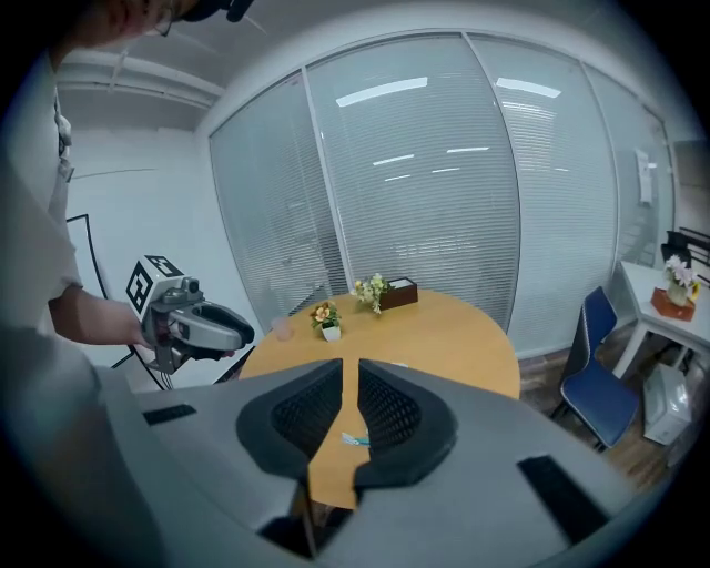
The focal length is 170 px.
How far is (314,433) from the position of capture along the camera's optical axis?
75mm

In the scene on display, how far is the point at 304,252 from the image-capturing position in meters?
1.153

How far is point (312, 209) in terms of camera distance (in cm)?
102.8

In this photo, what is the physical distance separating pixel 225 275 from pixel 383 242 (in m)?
1.447

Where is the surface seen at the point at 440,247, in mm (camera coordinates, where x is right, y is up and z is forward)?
(509, 188, 894)

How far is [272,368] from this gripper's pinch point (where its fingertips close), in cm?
58.2

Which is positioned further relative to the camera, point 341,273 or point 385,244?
point 341,273

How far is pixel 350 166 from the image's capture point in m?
0.873

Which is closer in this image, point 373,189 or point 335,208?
point 373,189

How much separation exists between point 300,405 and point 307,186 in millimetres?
1161

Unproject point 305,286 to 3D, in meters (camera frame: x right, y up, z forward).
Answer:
(-0.361, -0.049, 1.255)

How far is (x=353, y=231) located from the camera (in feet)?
3.314

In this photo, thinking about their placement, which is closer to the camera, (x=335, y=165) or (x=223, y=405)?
(x=223, y=405)

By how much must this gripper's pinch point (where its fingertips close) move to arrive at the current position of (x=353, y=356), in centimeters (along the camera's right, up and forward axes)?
(0.9, -20.8, 43.7)

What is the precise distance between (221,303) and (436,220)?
1.846 m

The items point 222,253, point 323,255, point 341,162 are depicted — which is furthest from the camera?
point 222,253

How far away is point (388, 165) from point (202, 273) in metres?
1.671

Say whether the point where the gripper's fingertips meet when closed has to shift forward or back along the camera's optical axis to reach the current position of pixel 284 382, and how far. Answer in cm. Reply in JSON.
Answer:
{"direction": "back", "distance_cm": 3.4}

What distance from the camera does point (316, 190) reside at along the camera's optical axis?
0.976m

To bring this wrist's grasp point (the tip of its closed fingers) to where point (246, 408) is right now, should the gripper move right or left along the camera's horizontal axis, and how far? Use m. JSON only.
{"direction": "left", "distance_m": 0.030}

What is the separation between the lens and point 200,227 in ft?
3.784

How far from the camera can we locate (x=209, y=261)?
48.63 inches

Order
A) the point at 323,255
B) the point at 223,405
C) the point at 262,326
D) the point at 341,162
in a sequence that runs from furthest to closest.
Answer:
the point at 262,326 > the point at 323,255 > the point at 341,162 > the point at 223,405

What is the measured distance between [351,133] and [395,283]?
0.903 m

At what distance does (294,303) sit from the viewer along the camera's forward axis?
1.350m

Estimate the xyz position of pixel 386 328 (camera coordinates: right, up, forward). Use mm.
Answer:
(136, -196, 655)

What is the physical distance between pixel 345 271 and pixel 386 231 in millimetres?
369
